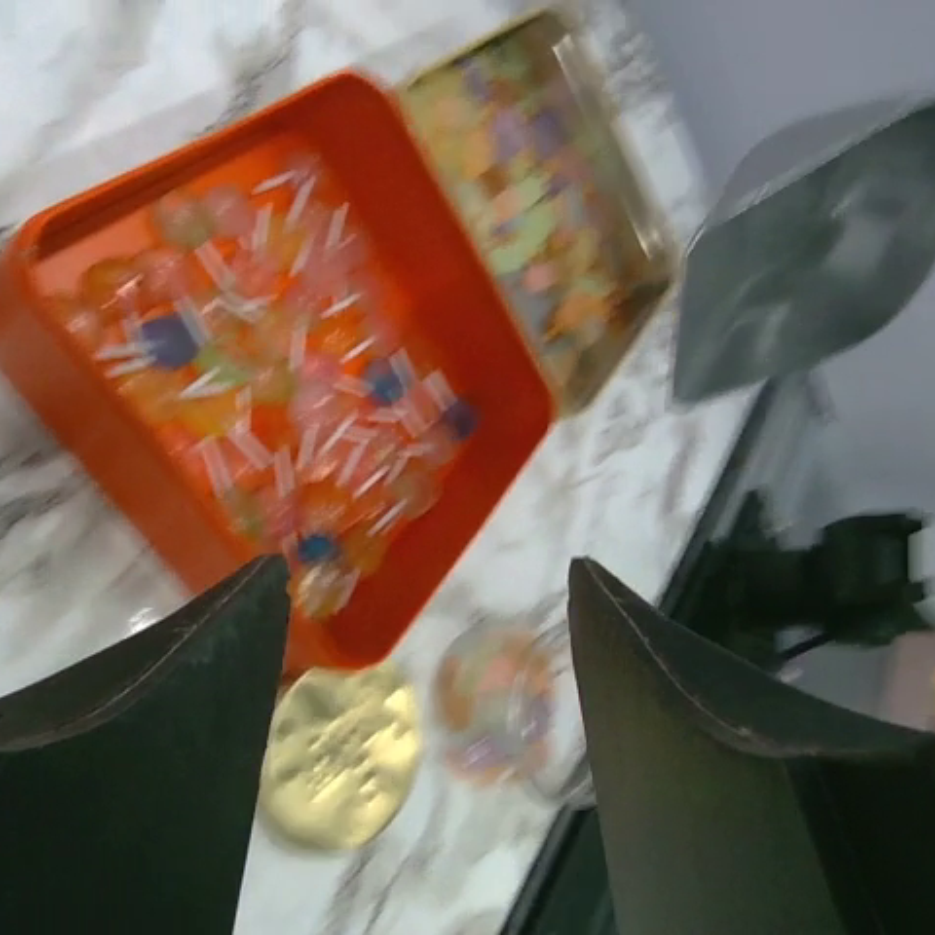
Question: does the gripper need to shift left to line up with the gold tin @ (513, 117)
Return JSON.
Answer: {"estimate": false}

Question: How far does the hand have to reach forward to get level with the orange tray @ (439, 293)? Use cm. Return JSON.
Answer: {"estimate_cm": 22.7}

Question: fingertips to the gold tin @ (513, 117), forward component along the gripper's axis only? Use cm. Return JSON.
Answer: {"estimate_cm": 38.7}

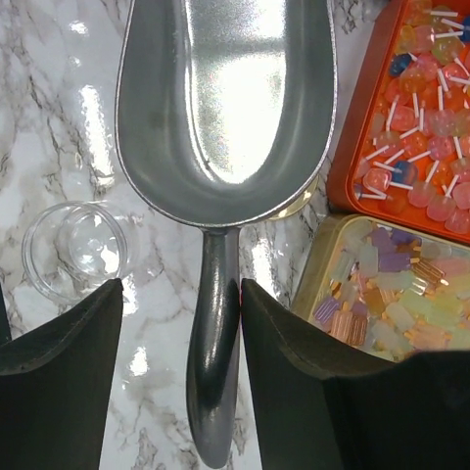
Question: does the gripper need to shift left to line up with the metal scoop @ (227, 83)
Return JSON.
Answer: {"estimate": false}

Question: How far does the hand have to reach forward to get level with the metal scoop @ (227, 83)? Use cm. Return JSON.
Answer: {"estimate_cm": 6.4}

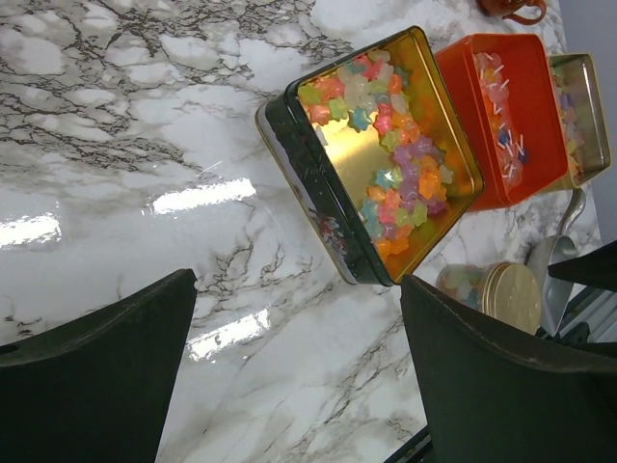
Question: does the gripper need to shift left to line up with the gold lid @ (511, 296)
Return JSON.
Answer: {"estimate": false}

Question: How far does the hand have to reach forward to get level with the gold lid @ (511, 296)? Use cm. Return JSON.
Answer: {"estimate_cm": 10.3}

